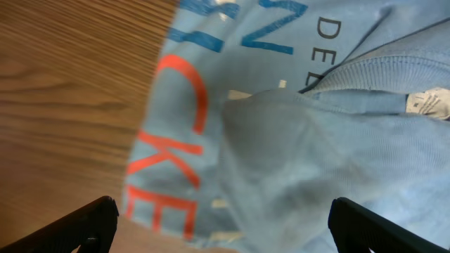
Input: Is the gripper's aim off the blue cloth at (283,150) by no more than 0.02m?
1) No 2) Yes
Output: 1)
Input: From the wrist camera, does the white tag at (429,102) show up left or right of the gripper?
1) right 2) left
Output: 1)
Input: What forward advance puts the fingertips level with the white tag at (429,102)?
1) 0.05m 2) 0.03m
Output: 1)
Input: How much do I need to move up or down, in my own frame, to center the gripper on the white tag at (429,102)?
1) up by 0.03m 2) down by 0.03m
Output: 1)
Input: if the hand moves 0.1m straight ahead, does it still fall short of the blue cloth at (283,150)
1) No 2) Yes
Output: 1)
